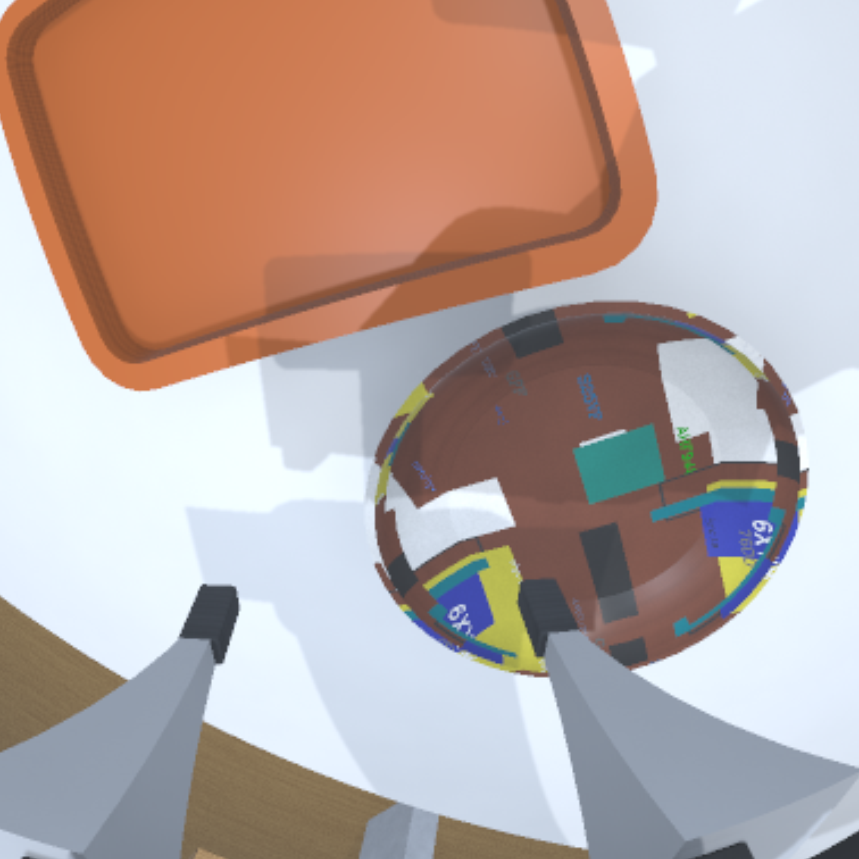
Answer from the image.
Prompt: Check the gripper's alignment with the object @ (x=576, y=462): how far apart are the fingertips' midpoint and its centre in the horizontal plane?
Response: Around 5.0 centimetres.

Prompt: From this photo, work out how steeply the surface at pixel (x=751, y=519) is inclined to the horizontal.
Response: Around 36 degrees.

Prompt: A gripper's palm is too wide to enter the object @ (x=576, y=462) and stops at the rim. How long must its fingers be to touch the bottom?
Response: Around 1.5 centimetres.

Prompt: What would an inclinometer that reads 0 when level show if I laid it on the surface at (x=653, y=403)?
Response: Around 0 degrees.

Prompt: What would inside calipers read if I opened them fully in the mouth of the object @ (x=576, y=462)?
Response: Around 11.0 centimetres.

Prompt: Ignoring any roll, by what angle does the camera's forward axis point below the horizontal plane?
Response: Around 62 degrees.

